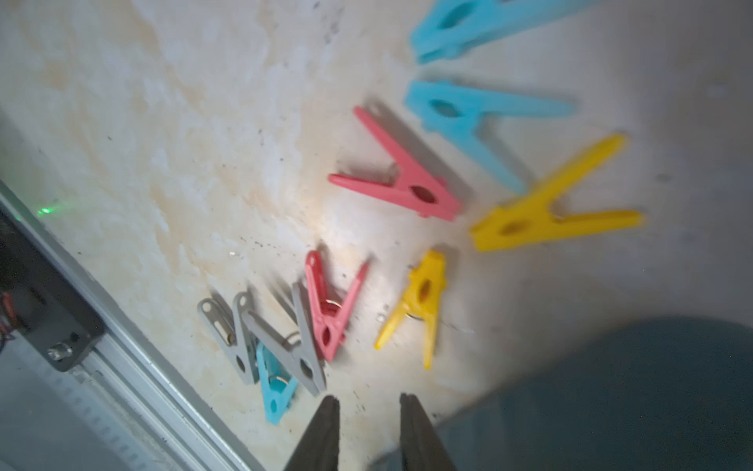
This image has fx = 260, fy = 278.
Left/right offset of the yellow clothespin at pixel 521,223 with respect to the end effector?
right: 56 millimetres
To point the jaws dead-on at the teal clothespin at pixel 451,108, how much should they move horizontally and vertically in the gripper frame?
right: 28 millimetres, up: 86 millimetres
For alignment with the yellow clothespin at pixel 521,223, how much vertical motion in the tool frame does the gripper need?
up: 50 millimetres
How much further along its pointing direction must the tool tip go to reach the level of the teal clothespin at pixel 451,108?
about 46 millimetres
